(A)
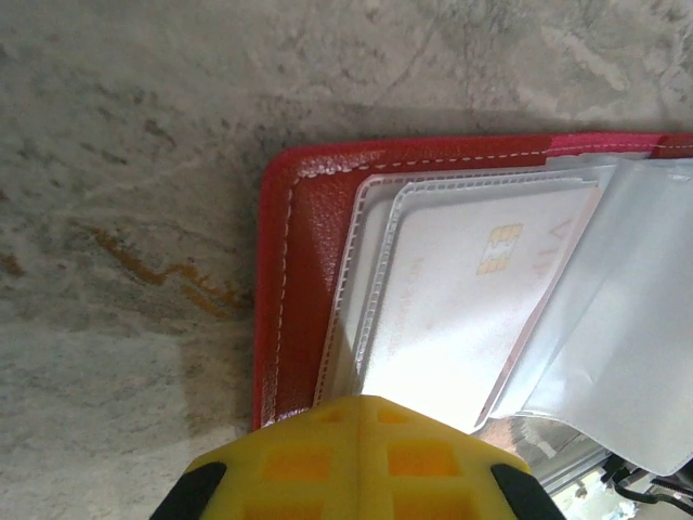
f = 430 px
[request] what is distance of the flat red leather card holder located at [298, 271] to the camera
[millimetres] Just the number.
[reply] 72
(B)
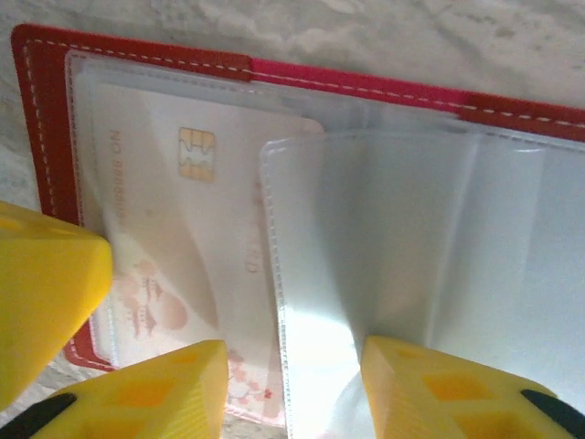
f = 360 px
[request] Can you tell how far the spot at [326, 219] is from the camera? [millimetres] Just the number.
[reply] 80
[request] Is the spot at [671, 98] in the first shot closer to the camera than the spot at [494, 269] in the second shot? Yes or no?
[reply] no
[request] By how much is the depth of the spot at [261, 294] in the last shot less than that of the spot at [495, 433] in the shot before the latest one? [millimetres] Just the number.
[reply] 90
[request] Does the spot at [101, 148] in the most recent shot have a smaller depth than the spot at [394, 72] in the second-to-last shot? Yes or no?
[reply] no
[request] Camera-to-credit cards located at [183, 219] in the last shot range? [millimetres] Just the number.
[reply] 90
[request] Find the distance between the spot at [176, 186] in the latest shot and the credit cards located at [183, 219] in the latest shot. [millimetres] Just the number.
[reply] 9
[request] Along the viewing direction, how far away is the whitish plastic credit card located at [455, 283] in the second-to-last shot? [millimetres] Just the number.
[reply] 91
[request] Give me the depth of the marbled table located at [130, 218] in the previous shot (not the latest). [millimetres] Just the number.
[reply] 56
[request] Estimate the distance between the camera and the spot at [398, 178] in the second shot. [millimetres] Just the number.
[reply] 74
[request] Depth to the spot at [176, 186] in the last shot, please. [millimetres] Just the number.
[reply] 87
